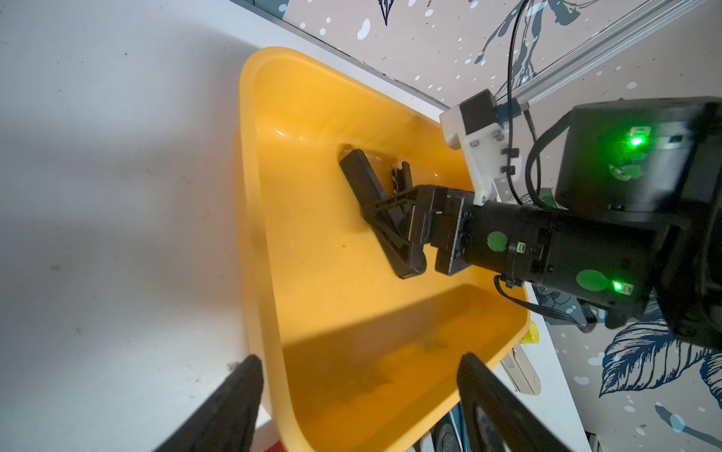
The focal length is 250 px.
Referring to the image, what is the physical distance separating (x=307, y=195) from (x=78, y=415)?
17.8 cm

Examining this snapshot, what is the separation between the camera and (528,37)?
0.482 m

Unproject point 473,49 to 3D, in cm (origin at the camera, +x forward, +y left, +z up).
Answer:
(47.2, -21.4, 30.0)

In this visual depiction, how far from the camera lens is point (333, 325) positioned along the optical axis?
21.2 cm

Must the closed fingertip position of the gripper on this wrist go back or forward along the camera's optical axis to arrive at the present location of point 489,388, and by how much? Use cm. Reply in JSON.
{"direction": "back", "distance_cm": 2.1}

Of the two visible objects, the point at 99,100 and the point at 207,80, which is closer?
the point at 99,100

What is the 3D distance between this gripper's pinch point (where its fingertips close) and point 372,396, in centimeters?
11.8

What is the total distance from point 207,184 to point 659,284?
295 millimetres

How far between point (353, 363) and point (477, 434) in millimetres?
146

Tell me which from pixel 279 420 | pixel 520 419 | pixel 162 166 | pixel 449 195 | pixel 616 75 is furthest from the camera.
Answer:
pixel 616 75

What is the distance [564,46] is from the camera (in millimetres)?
522

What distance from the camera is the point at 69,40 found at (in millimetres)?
156

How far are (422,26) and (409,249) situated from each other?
14.28 inches

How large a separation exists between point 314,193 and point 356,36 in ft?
0.898

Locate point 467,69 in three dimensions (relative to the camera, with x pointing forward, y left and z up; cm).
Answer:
(51.7, -22.1, 29.0)

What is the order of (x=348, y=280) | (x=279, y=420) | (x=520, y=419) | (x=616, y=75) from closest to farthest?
(x=520, y=419)
(x=279, y=420)
(x=348, y=280)
(x=616, y=75)

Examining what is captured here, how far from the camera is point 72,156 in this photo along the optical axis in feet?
0.463

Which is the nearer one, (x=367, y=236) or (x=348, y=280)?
(x=348, y=280)

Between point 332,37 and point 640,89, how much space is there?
594 mm

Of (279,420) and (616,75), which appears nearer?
(279,420)

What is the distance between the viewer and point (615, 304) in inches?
6.15

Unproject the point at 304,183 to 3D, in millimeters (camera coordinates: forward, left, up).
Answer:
(234, 51, 32)

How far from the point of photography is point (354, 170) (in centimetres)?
26.5

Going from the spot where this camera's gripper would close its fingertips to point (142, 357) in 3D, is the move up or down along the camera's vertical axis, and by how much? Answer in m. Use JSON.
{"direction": "down", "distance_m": 0.018}

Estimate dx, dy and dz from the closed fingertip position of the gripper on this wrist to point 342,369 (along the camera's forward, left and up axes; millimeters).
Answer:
(109, 14, -62)

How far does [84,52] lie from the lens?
15.9cm

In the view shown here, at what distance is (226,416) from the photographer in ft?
0.230
